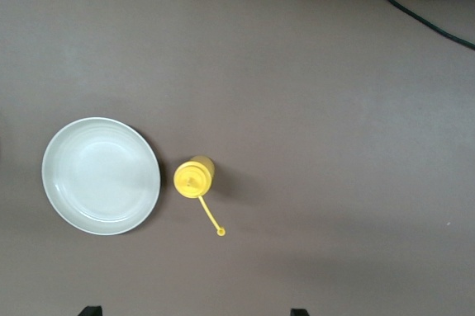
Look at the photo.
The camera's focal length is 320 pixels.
camera to the plate at column 101, row 179 distance pls

0.548 m

Is the plate at column 101, row 179 small enough across to fit a 0.15 m opening? (Y/N)

N

